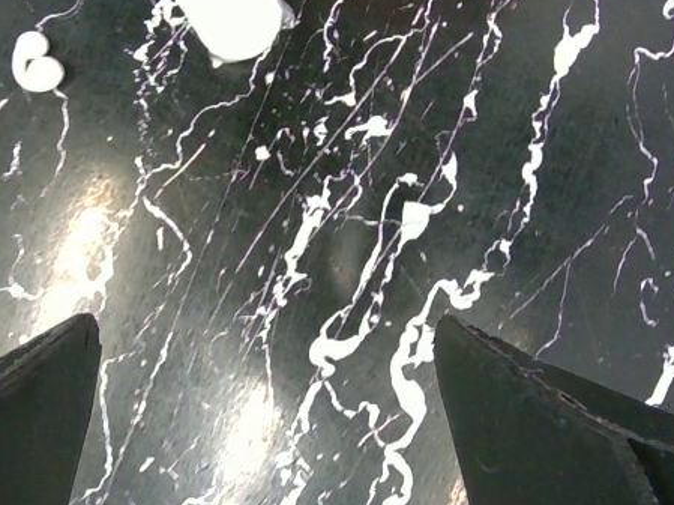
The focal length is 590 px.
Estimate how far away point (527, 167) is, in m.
0.282
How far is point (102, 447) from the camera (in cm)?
29.7
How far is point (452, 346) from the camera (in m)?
0.135
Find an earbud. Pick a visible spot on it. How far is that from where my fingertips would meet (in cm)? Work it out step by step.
Where the fingertips would meet: at (261, 328), depth ≈ 14.9 cm
Earbud: at (38, 71), depth ≈ 27.9 cm
Forward = object depth − fingertip depth = 27.9 − 14.9 = 13.0 cm
Right of the fingertips ≈ -10.8 cm
Down from the fingertips ≈ -10.5 cm
Distance = √(forward² + right² + down²) = √(13.0² + (-10.8)² + (-10.5)²) = 19.9 cm
